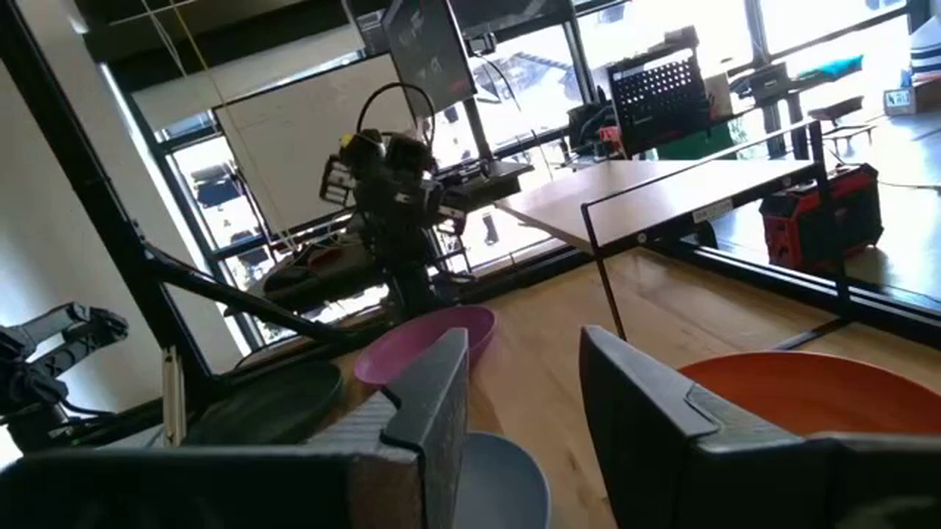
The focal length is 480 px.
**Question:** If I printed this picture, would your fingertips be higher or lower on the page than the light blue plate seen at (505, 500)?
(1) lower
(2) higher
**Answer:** (2) higher

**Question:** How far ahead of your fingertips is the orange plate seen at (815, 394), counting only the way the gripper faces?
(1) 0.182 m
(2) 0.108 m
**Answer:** (1) 0.182 m

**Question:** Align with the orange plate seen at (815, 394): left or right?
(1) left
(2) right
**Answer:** (2) right

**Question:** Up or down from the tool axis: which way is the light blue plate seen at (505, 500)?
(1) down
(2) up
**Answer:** (1) down

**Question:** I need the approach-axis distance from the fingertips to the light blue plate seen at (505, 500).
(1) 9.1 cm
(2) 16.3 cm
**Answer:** (2) 16.3 cm

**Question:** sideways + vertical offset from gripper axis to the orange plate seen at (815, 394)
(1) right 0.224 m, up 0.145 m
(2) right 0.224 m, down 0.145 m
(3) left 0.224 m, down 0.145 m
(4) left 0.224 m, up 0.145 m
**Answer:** (2) right 0.224 m, down 0.145 m

